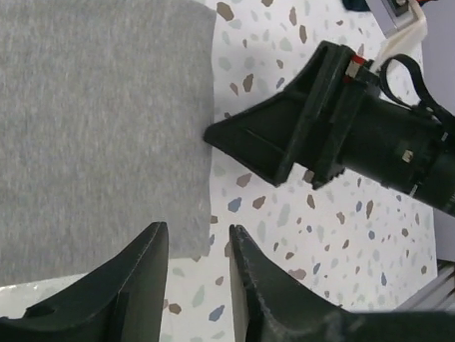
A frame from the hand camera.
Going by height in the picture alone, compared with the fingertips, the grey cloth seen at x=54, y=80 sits higher.
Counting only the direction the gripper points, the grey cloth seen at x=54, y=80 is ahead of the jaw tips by 14.6 cm.
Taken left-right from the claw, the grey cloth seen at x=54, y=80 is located 10.6 cm left.
